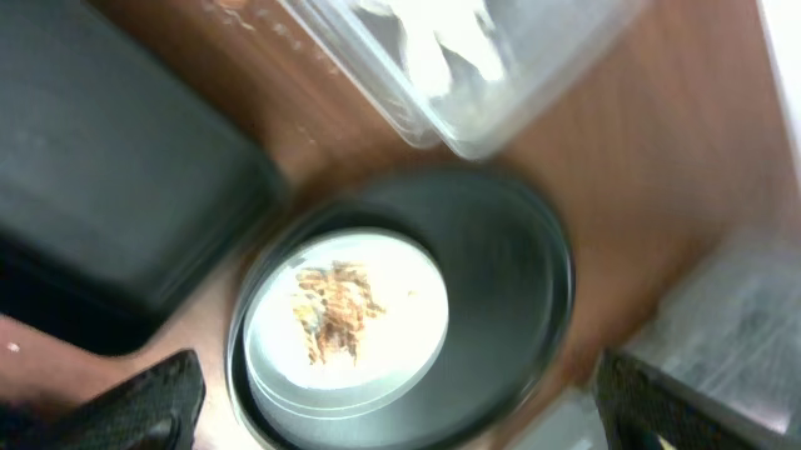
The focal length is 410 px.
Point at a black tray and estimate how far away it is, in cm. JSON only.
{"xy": [140, 186], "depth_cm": 28.6}
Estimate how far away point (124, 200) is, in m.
0.286
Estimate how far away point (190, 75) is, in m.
0.276
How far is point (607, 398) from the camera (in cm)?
9.0
